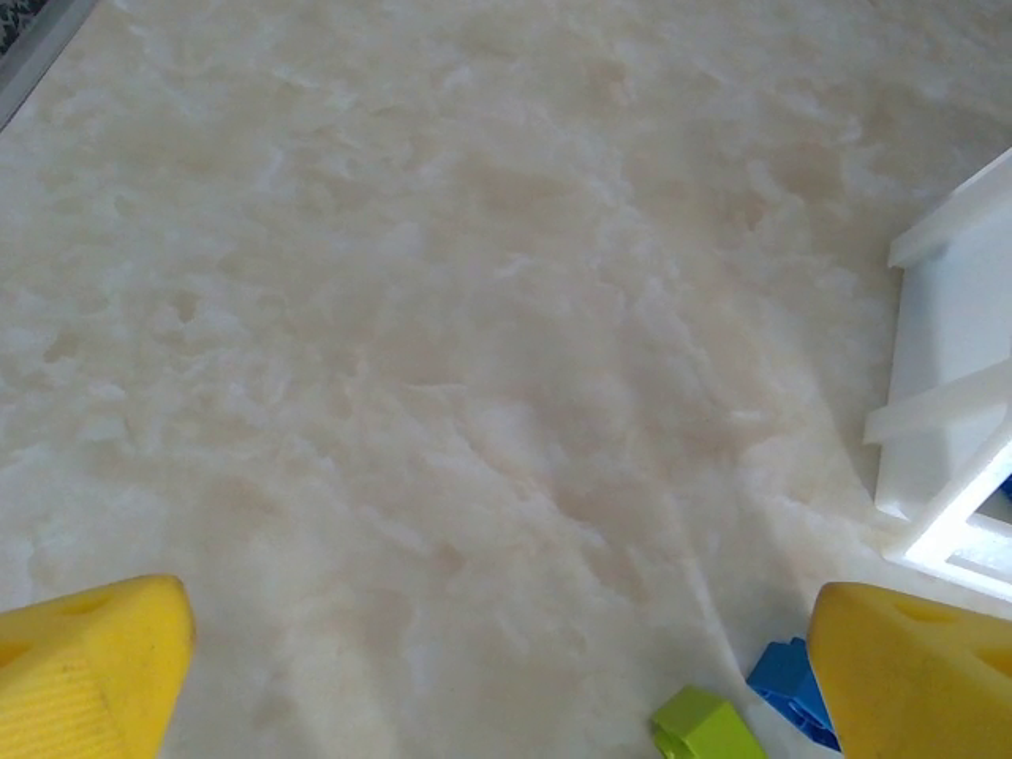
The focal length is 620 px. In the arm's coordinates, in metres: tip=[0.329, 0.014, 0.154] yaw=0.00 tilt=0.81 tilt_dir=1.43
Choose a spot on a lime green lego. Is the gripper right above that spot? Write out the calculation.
Lime green lego: at (698, 726)
Spot straight below the gripper: (441, 609)
Gap right in the picture ≈ 0.080 m
Gap up in the picture ≈ -0.035 m
Picture right, in the arm's axes = (cos(yaw), sin(yaw)) = (cos(0.00), sin(0.00)) = (1.000, 0.000)
Picture up, in the arm's axes = (-sin(yaw), cos(yaw)) = (0.000, 1.000)
Move = gap right × picture right + gap up × picture up = 0.080 × (1.000, 0.000) + (-0.035) × (0.000, 1.000) = (0.080, -0.035) m
Goal = tip + move = (0.329, 0.014) + (0.080, -0.035) = (0.409, -0.021) m
Distance to move = √(0.080² + (-0.035)²) = 0.087 m
Lined up (within 0.02 m)? 0.087 ≥ 0.02, so no
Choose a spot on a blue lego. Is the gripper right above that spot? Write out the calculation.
Blue lego: at (781, 679)
Spot straight below the gripper: (441, 609)
Gap right in the picture ≈ 0.116 m
Gap up in the picture ≈ -0.023 m
Picture right, in the arm's axes = (cos(yaw), sin(yaw)) = (cos(0.00), sin(0.00)) = (1.000, 0.000)
Picture up, in the arm's axes = (-sin(yaw), cos(yaw)) = (0.000, 1.000)
Move = gap right × picture right + gap up × picture up = 0.116 × (1.000, 0.000) + (-0.023) × (0.000, 1.000) = (0.116, -0.023) m
Goal = tip + move = (0.329, 0.014) + (0.116, -0.023) = (0.445, -0.009) m
Distance to move = √(0.116² + (-0.023)²) = 0.118 m
Lined up (within 0.02 m)? 0.118 ≥ 0.02, so no
